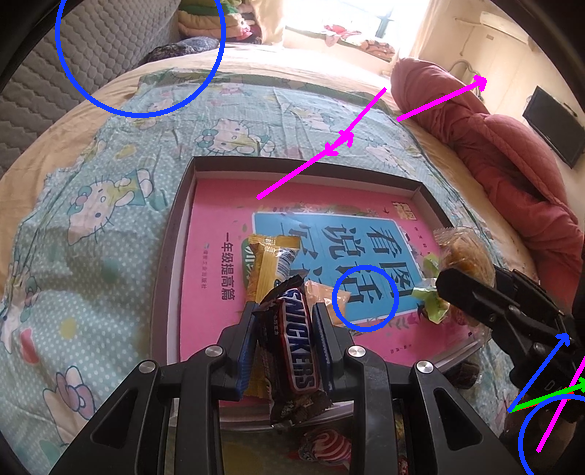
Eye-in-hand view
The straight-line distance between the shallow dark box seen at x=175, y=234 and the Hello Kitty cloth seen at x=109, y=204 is 10 cm.
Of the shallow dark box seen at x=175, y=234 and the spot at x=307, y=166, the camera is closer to the shallow dark box seen at x=175, y=234.
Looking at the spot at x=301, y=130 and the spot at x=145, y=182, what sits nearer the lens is the spot at x=145, y=182.
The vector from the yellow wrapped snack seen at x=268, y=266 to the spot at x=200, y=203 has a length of 10 cm.
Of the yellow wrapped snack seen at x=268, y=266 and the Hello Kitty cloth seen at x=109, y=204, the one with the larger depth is the Hello Kitty cloth.
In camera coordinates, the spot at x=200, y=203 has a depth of 20 cm.
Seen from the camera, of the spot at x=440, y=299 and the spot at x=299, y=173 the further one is the spot at x=299, y=173.
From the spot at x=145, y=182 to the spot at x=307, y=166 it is 18 cm.
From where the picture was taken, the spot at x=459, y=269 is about 9 cm away.
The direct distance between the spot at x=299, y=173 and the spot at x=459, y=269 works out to 19 cm.
